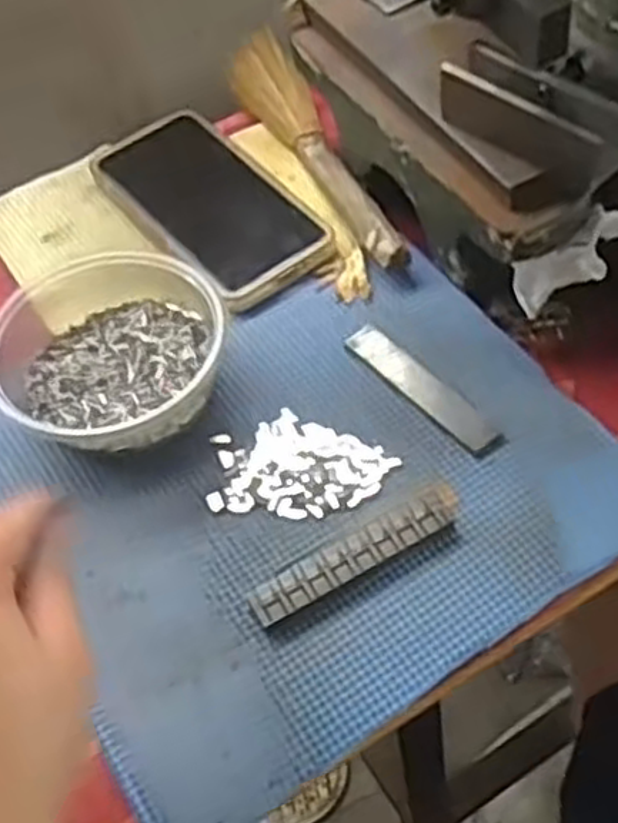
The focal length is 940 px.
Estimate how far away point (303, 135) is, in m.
0.546
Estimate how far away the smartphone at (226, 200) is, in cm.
53.9
